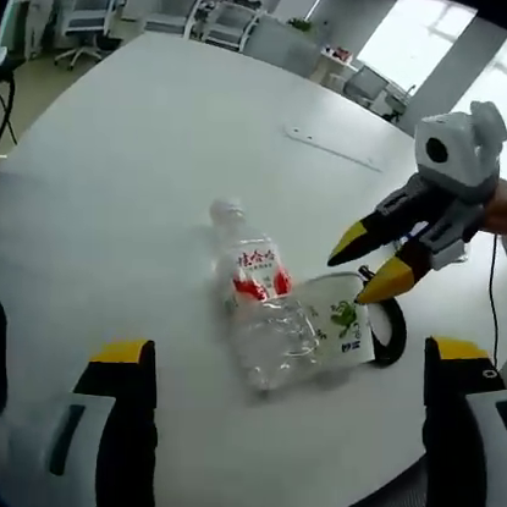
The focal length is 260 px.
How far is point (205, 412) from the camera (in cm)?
15.0
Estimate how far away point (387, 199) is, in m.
0.24
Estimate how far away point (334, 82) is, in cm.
287.4
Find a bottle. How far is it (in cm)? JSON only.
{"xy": [273, 332], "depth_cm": 18.0}
